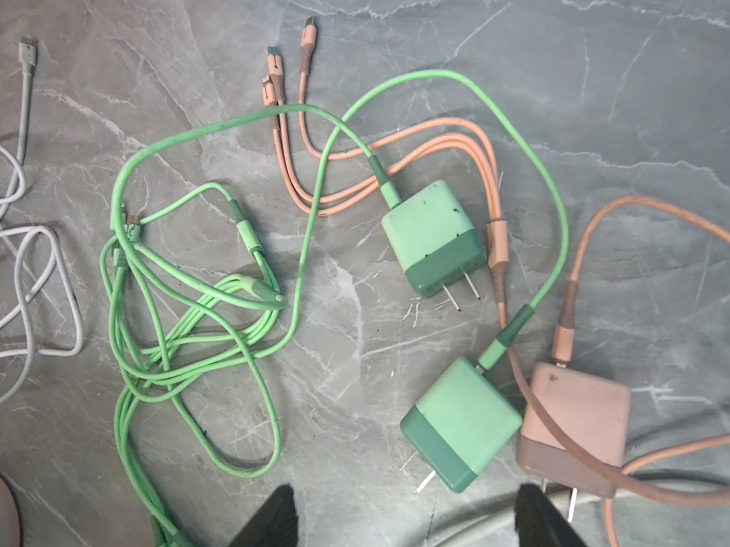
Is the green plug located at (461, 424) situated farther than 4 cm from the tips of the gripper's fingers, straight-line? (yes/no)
yes
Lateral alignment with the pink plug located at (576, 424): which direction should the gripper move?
right
